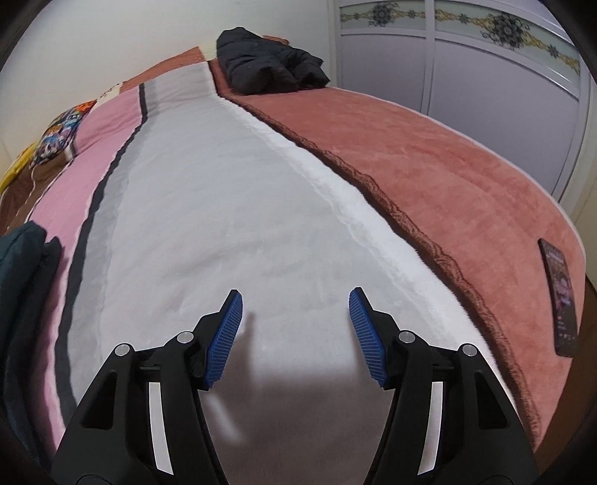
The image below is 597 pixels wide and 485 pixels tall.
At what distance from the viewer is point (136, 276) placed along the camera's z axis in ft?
0.526

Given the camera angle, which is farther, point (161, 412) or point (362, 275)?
point (362, 275)

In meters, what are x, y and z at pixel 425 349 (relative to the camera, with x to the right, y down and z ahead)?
(0.047, 0.039, 0.064)

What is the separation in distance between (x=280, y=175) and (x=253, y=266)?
119 mm

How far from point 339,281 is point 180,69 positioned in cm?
116.3

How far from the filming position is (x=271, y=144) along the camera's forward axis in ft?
0.987

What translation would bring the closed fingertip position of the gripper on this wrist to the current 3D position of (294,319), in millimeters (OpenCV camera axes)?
(-1, 13, 5)

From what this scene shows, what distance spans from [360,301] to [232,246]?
111mm

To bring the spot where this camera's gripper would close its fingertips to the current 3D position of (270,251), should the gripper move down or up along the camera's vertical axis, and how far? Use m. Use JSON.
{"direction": "up", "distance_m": 0.027}

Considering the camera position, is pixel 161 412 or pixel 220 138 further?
pixel 220 138

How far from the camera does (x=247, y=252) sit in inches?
6.77

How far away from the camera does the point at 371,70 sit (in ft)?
3.632

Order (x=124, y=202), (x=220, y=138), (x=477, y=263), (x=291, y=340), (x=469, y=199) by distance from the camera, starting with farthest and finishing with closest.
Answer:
(x=220, y=138) → (x=124, y=202) → (x=469, y=199) → (x=477, y=263) → (x=291, y=340)

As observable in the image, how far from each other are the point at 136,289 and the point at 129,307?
0.055ft

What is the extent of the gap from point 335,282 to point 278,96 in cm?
59.4

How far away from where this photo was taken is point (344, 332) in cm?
12.6

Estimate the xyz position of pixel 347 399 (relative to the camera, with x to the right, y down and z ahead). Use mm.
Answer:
(29, 87, 97)

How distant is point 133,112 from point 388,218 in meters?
1.063

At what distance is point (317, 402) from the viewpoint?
0.321 ft

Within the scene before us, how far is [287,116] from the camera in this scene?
39.4 cm

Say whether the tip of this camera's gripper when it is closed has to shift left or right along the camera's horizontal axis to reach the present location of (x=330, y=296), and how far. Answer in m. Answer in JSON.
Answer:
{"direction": "right", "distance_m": 0.023}

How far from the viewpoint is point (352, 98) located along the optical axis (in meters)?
0.508

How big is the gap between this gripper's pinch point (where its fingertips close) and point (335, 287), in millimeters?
33

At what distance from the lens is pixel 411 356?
6.2 centimetres

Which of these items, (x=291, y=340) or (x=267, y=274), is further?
(x=267, y=274)

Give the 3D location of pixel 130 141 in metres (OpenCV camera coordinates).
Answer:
(-0.451, -0.268, 0.460)

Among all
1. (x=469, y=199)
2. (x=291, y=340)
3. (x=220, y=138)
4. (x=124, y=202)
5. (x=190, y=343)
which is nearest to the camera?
(x=190, y=343)
